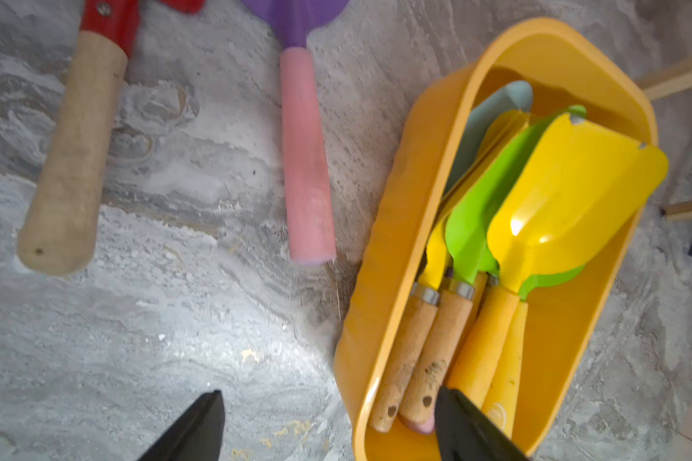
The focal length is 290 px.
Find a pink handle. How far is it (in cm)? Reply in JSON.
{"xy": [312, 249], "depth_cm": 14.6}
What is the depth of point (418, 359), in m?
0.185
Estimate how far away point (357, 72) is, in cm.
17.2
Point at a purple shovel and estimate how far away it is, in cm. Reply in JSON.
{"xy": [298, 0], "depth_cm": 14.7}
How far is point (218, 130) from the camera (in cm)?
15.4
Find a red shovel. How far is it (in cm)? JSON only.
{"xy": [56, 243], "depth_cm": 10.7}
